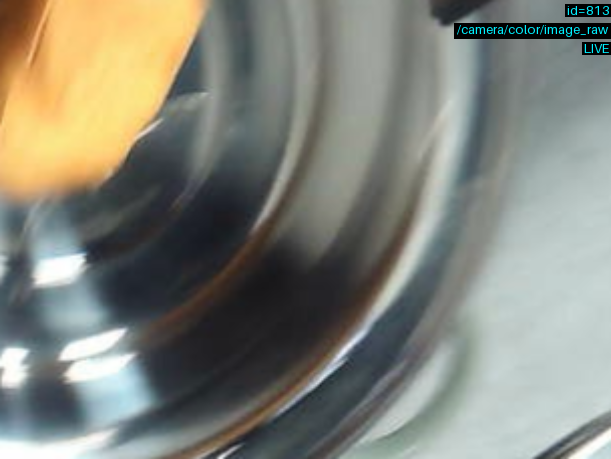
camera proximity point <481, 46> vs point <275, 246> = Point <481, 46>
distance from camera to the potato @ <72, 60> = 23 cm
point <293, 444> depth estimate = 27 cm
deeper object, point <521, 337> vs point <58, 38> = Point <521, 337>
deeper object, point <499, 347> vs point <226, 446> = Point <499, 347>
